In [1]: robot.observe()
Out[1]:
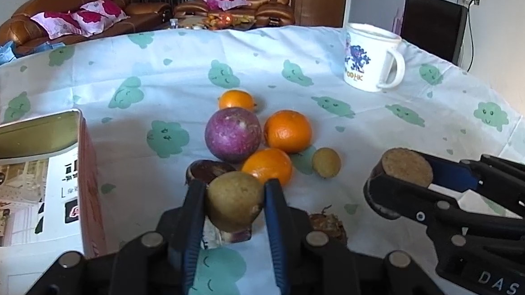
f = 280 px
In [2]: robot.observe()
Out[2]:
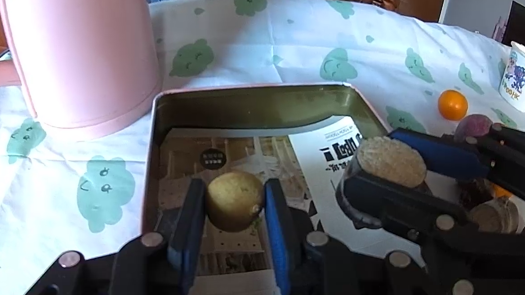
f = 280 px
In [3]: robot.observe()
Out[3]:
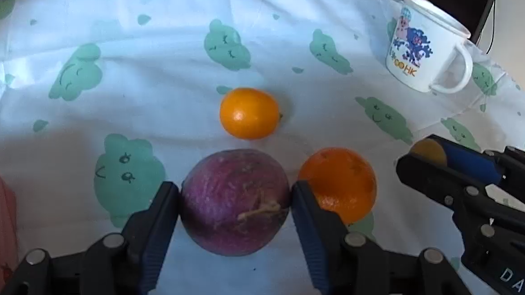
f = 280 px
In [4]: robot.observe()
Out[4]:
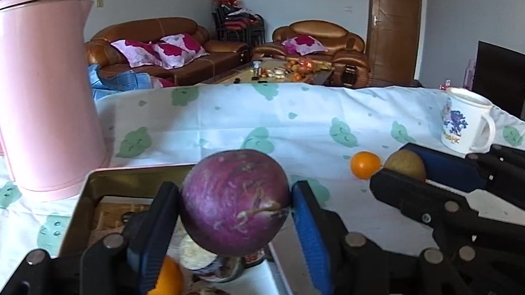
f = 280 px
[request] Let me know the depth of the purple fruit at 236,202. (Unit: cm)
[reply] I'd estimate 9.8 centimetres.
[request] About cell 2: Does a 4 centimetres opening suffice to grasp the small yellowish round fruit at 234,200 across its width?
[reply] yes
